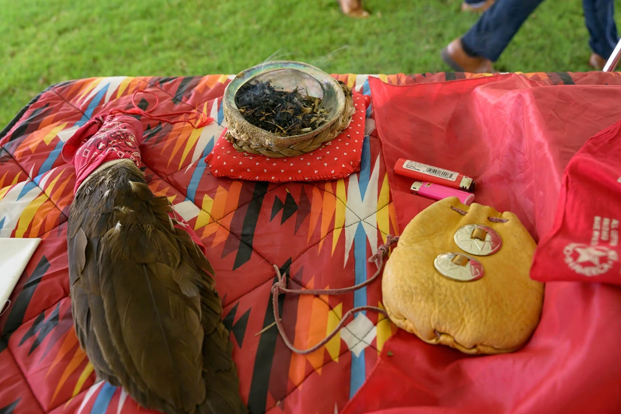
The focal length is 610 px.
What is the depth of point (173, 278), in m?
0.59
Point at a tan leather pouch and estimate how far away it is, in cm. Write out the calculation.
Position in the image: (446, 289)
Endpoints: (399, 238), (536, 326)
Apparent span = sqrt((536 - 399)^2 + (326 - 238)^2) = 163 px
Physical span ≈ 15.1 cm
Depth = focal length * physical span / apparent span = 610 * 15.1 / 163 = 56.5 cm
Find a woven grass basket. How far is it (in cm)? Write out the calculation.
Position in the image: (289, 83)
Endpoints: (226, 121), (351, 96)
Apparent span = sqrt((351 - 226)^2 + (121 - 96)^2) = 127 px
Physical span ≈ 16.4 cm
Depth = focal length * physical span / apparent span = 610 * 16.4 / 127 = 78.8 cm
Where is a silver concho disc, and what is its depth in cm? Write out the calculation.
Position in the image: (459, 266)
Endpoints: (433, 261), (483, 272)
Apparent span = sqrt((483 - 433)^2 + (272 - 261)^2) = 51 px
Physical span ≈ 4.8 cm
Depth = focal length * physical span / apparent span = 610 * 4.8 / 51 = 57.4 cm
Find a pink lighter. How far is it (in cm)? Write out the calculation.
Position in the image: (440, 192)
Endpoints: (409, 187), (474, 198)
Apparent span = sqrt((474 - 409)^2 + (198 - 187)^2) = 66 px
Physical span ≈ 7.5 cm
Depth = focal length * physical span / apparent span = 610 * 7.5 / 66 = 69.3 cm
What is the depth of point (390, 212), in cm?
70.0
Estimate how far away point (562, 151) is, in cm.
60.4
